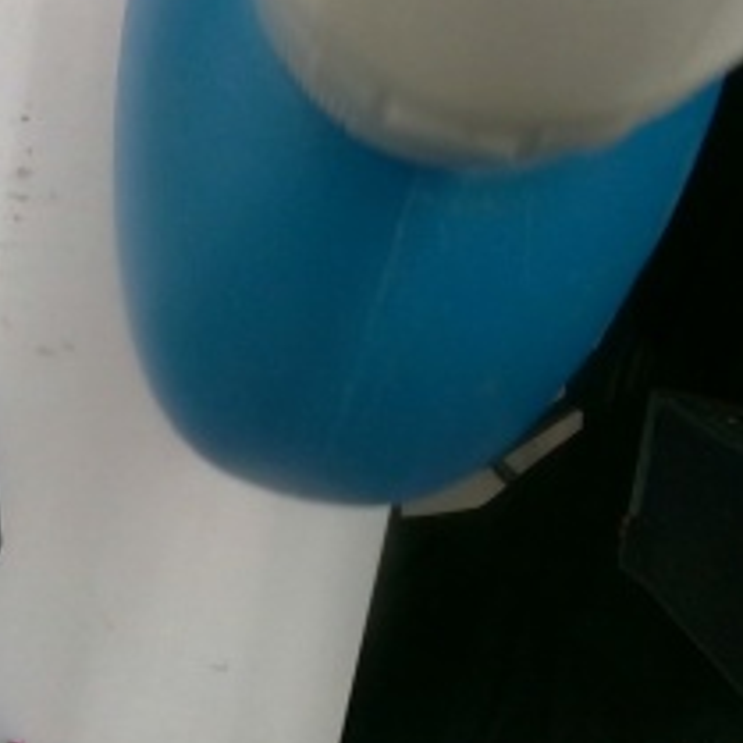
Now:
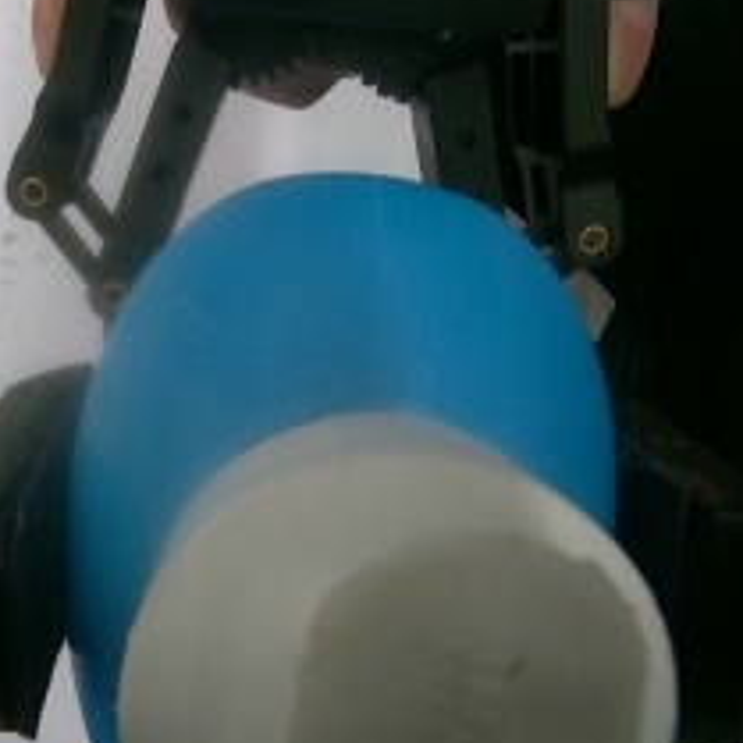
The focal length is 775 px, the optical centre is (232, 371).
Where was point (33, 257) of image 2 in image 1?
[47, 194]
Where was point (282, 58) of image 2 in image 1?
moved
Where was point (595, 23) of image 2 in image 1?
out of view
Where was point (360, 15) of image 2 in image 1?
moved
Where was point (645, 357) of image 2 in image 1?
[645, 359]
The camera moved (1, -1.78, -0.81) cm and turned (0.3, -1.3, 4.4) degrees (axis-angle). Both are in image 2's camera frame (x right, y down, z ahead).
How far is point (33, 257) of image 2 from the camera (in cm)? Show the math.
In image 1: (47, 194)
Lens distortion: small
With the camera's turn undone = (47, 194) rotated by (-0.3, 1.3, -4.4) degrees = (53, 213)
Disparity in y = 213 - 257 = -44 px
Pixels from centre = 213 - 371 = -158 px
Depth = (focal length · move down - pixels from centre · move ahead) / disparity = (775 · (-1.78) - (-158) · (-0.81)) / (-44) = (-1379.5 - 127.98) / (-44) = -1507.48 / (-44) = 34.3 cm
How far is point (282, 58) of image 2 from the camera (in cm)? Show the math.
In image 1: it moved, so can't triangulate
Depth ≈ 12.8 cm
